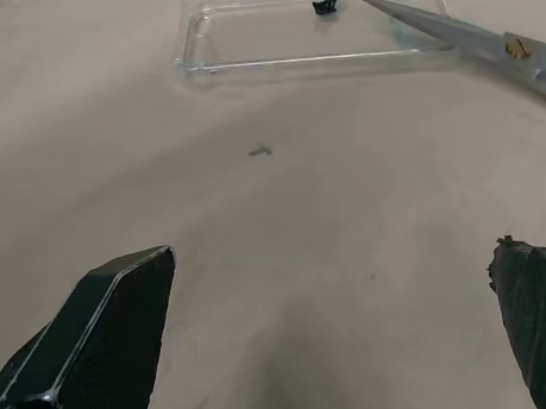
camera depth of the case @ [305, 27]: 21.5 cm
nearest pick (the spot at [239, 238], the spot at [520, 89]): The spot at [239, 238]
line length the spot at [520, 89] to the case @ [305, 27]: 9.6 cm
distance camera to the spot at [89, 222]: 16.0 cm
